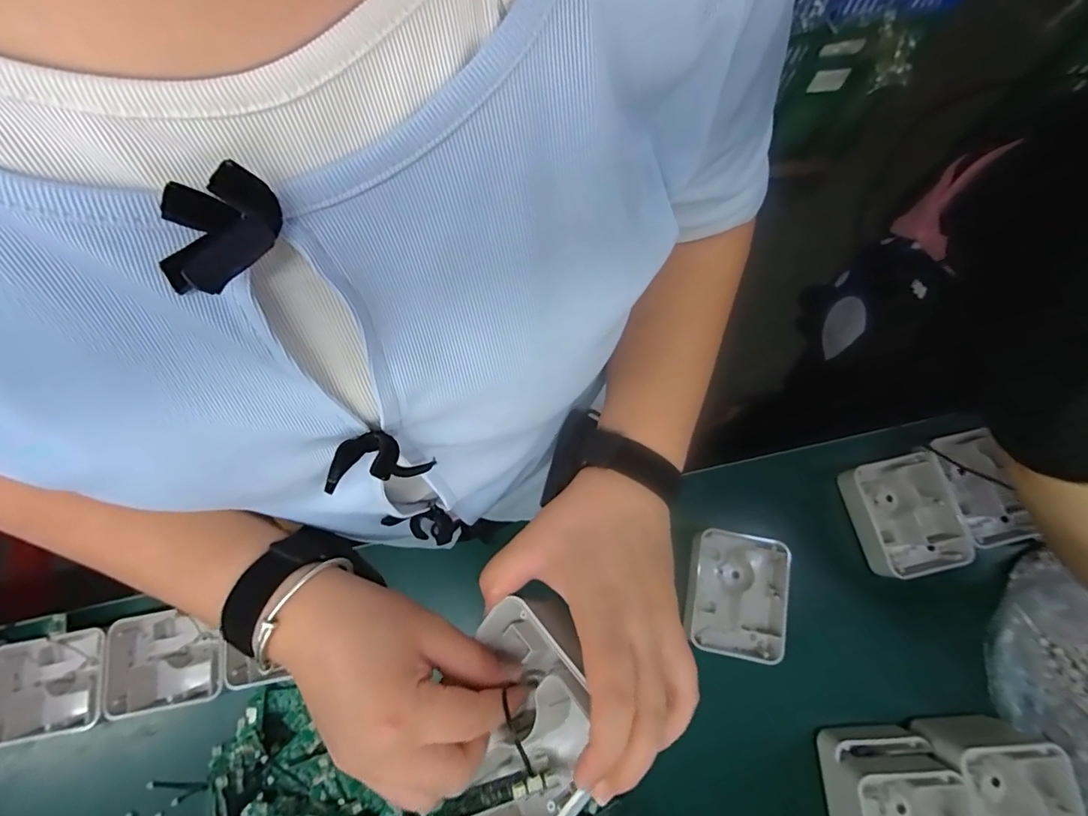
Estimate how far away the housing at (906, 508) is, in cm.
57.6
